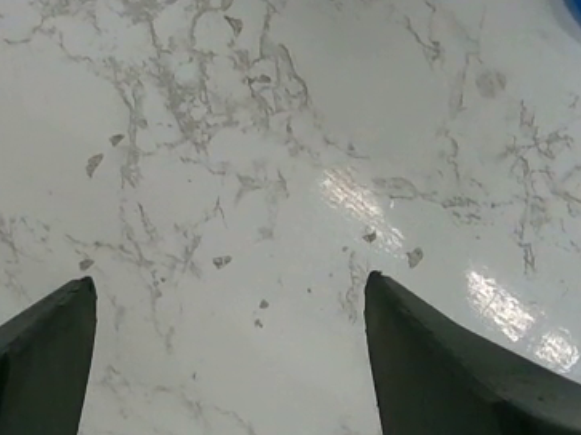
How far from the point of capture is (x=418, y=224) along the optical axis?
32.6cm

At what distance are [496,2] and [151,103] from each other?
0.179 m

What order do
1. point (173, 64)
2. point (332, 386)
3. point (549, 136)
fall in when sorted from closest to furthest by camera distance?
1. point (549, 136)
2. point (173, 64)
3. point (332, 386)

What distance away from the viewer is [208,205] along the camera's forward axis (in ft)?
1.130

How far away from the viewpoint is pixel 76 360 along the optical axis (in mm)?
128

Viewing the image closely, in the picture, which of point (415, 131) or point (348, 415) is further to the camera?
point (348, 415)

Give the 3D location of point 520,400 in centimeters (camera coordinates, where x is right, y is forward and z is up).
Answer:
(2.8, 7.8, -2.2)

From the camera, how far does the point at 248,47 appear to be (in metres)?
0.320

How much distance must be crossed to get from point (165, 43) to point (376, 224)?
0.146 metres

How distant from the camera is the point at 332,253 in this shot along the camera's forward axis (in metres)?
0.338

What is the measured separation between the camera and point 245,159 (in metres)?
0.334

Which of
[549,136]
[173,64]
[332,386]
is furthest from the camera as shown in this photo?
[332,386]

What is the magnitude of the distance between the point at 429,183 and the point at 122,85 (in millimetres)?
171

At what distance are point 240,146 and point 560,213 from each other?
0.161m

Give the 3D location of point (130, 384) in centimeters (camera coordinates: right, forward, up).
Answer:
(-10.0, 38.3, -10.4)

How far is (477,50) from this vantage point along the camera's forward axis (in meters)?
0.301

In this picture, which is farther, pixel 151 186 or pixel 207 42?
pixel 151 186

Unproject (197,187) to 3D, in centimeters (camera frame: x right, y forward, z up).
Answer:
(-5.2, 34.3, 1.6)

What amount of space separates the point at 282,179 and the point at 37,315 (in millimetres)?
230

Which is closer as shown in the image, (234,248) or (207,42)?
(207,42)

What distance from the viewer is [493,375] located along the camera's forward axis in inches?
3.50

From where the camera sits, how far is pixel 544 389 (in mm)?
84

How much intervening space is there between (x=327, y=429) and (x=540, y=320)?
0.430 ft
